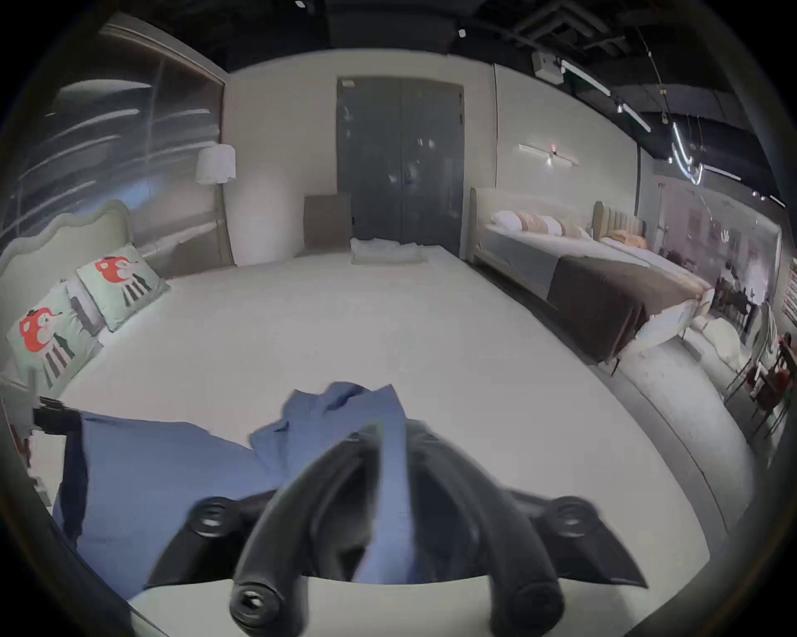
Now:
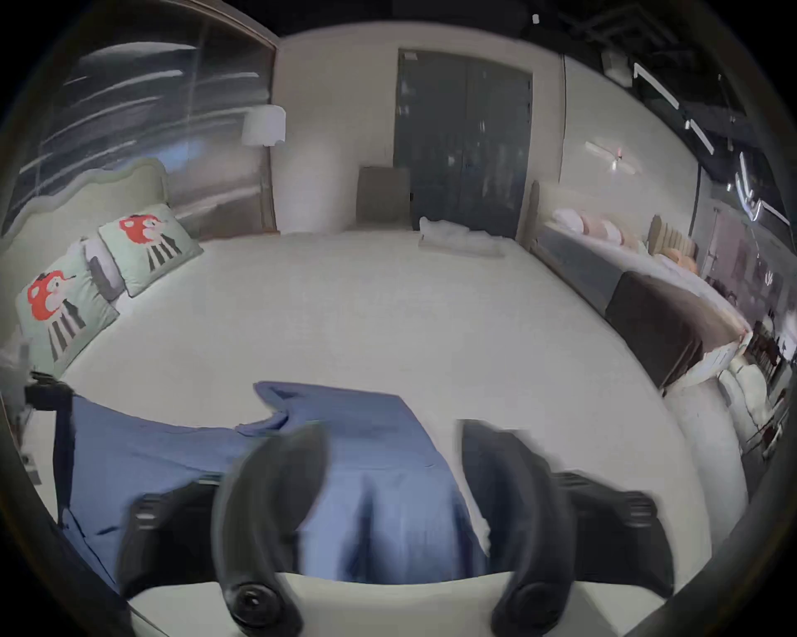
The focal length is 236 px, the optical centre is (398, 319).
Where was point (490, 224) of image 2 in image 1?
[436, 234]
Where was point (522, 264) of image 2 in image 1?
[443, 264]
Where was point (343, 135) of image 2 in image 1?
[289, 166]
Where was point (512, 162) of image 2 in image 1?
[449, 174]
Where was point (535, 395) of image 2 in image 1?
[426, 355]
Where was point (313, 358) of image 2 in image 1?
[263, 350]
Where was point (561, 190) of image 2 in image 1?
[497, 193]
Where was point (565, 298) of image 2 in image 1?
[477, 286]
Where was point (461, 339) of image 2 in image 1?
[372, 324]
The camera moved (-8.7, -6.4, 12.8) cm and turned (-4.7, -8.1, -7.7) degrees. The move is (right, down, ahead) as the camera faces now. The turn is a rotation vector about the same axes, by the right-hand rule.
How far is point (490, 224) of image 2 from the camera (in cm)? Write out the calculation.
Same point in image 1: (436, 234)
Lens distortion: too large to triangulate
Estimated depth ≈ 241.0 cm
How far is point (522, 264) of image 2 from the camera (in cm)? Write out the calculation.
Same point in image 1: (443, 264)
Lens distortion: too large to triangulate
Estimated depth ≈ 71.2 cm
